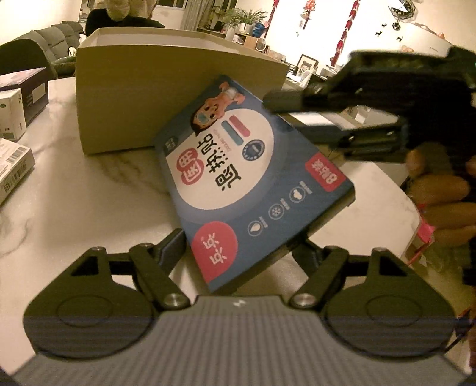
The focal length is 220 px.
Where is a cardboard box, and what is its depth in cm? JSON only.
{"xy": [167, 95], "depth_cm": 19.8}
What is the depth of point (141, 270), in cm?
7.7
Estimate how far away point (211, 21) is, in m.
3.66
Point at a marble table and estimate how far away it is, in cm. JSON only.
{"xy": [89, 190], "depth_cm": 18.0}
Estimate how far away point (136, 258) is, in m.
0.09
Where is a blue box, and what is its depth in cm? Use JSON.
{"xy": [253, 178], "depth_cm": 13.8}
